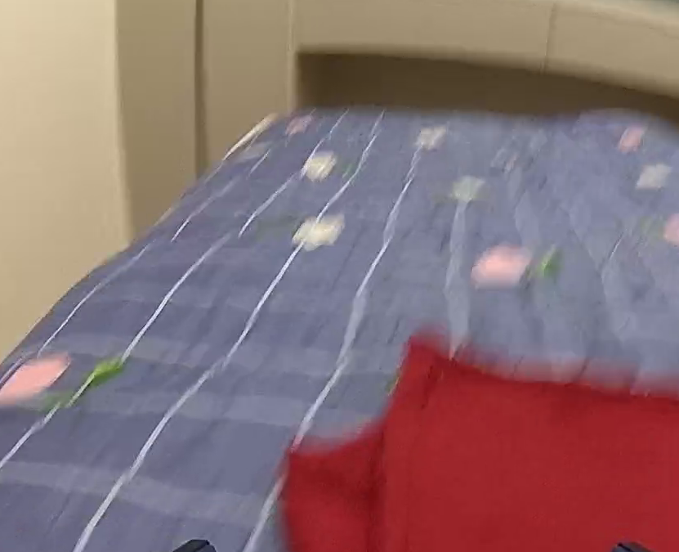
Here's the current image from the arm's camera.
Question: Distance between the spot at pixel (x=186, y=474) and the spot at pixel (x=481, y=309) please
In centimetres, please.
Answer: 23.2 cm

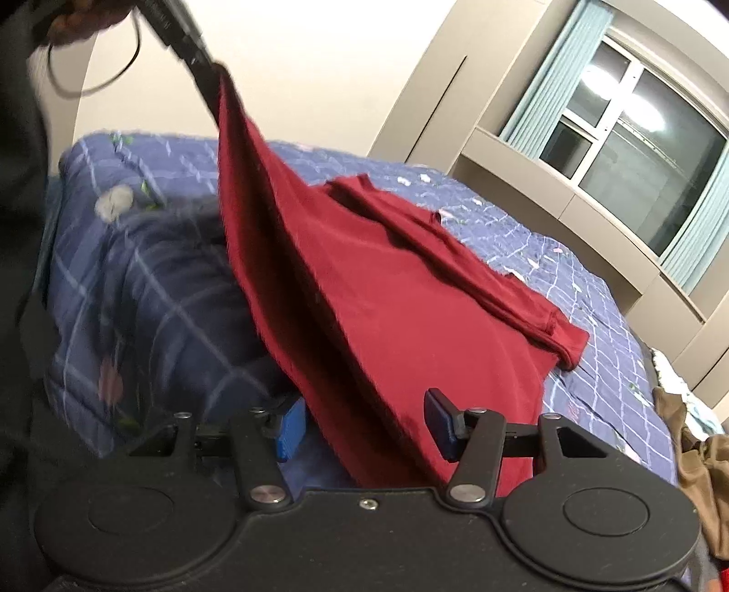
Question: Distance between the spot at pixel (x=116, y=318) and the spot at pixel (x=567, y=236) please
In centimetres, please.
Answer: 207.4 cm

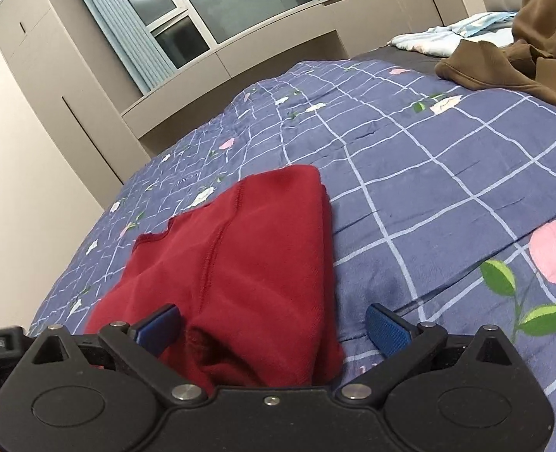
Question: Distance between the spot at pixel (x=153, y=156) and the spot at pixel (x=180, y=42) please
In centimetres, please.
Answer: 100.9 cm

